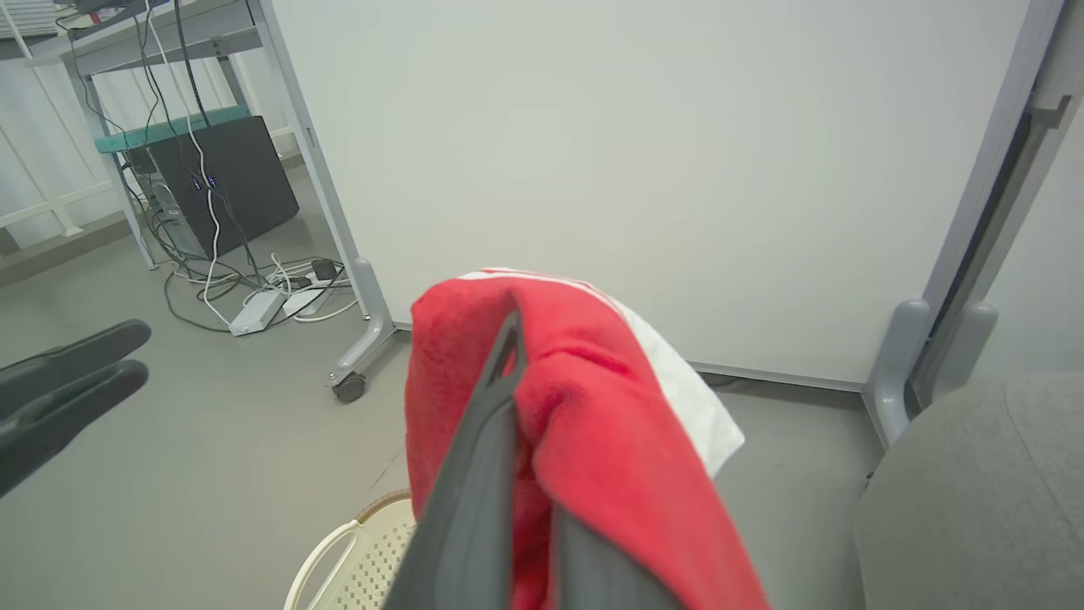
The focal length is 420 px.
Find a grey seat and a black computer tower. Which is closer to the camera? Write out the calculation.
Grey seat: at (969, 519), depth ≈ 26.6 cm
Black computer tower: at (246, 183), depth ≈ 177.1 cm
Depths: 26.6 < 177.1
Answer: grey seat
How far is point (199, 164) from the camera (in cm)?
152.0
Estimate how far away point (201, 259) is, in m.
1.596
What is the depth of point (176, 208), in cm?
146.8
